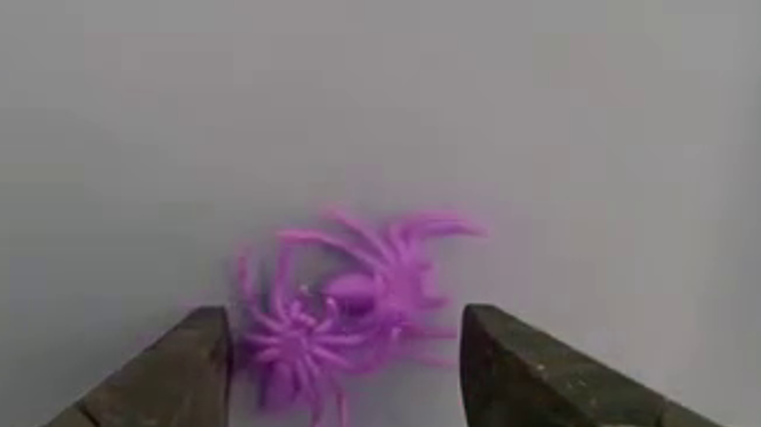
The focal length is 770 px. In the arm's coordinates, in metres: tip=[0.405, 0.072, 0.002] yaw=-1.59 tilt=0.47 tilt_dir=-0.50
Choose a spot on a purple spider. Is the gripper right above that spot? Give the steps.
Purple spider: pixel (304, 346)
Where the gripper would land: (332, 353)
Error right in the image ≈ -0.005 m
Error up in the image ≈ 0.001 m
Image right, in the arm's axes = (cos(yaw), sin(yaw)) = (cos(-1.59), sin(-1.59)) = (-0.019, -1.000)
Image up, in the arm's axes = (-sin(yaw), cos(yaw)) = (1.000, -0.019)
Move = error right × image right + error up × image up = -0.005 × (-0.019, -1.000) + 0.001 × (1.000, -0.019) = (0.001, 0.005) m
New position = tip + move = (0.405, 0.072) + (0.001, 0.005) = (0.406, 0.077) m
Distance to move = √(0.001² + 0.005²) = 0.005 m
Lined up (within 0.02 m)? 0.005 < 0.02, so yes
